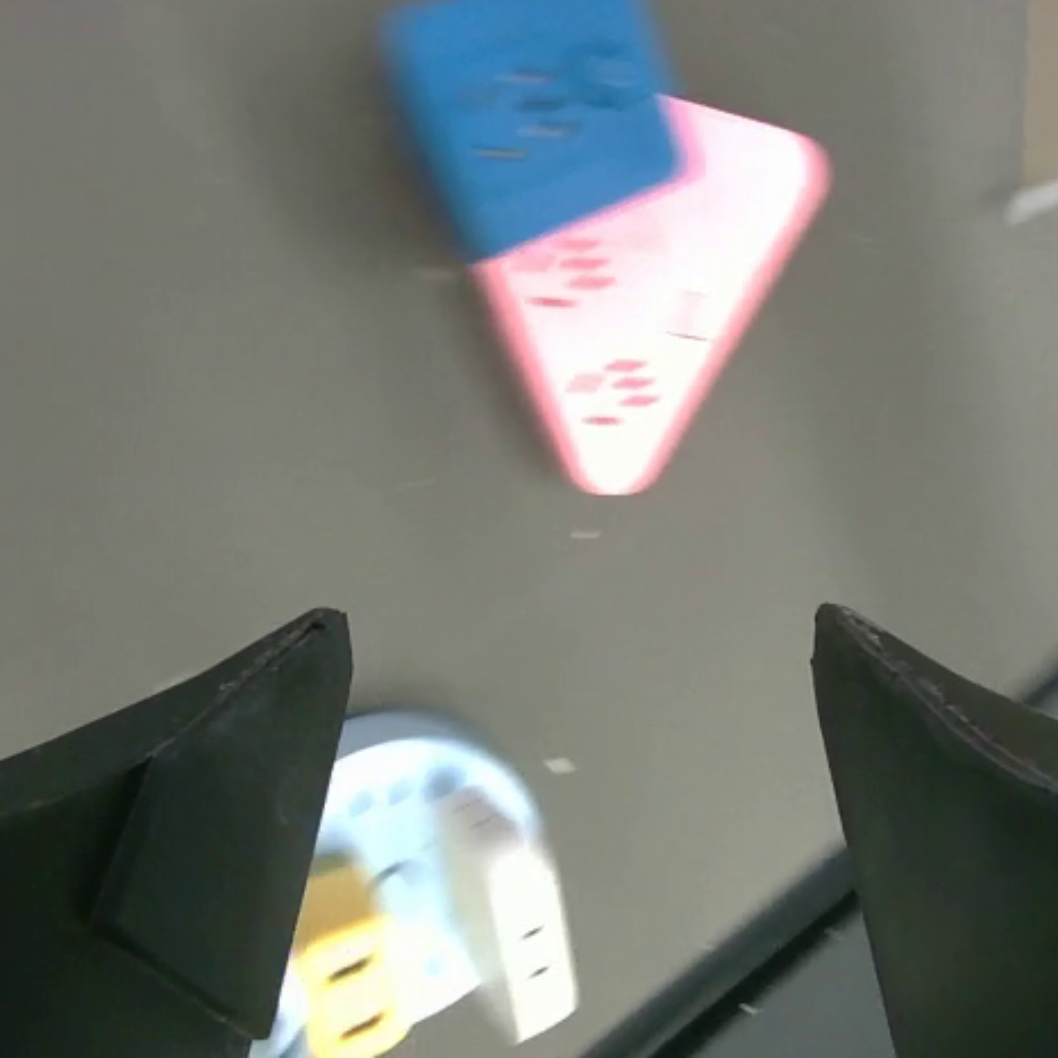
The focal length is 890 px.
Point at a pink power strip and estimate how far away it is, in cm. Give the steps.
Pixel: (623, 309)
Opposite edges: (540, 415), (720, 113)
Size in pixels = sqrt((720 - 540)**2 + (415 - 113)**2) = 352 px
True size ~ 11.1 cm
Depth = focal length * true size / size in pixels = 890 * 11.1 / 352 = 28.1 cm
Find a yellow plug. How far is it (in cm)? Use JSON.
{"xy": [341, 938], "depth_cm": 23.6}
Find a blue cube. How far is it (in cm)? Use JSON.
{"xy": [527, 71], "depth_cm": 20.8}
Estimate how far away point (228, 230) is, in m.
0.27
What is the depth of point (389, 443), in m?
0.30
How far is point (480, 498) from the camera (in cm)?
31.3
